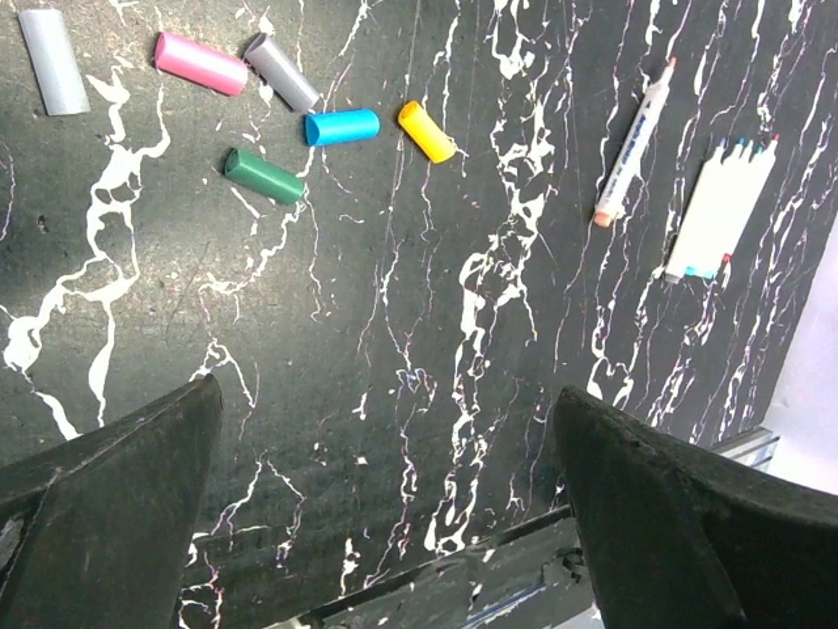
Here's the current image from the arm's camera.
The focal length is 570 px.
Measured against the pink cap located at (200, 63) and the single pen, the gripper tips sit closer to the pink cap.
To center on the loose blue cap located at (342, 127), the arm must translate left.
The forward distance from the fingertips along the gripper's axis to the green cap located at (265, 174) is 4.2in.
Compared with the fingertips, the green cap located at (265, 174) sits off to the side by 1.9in to the left.
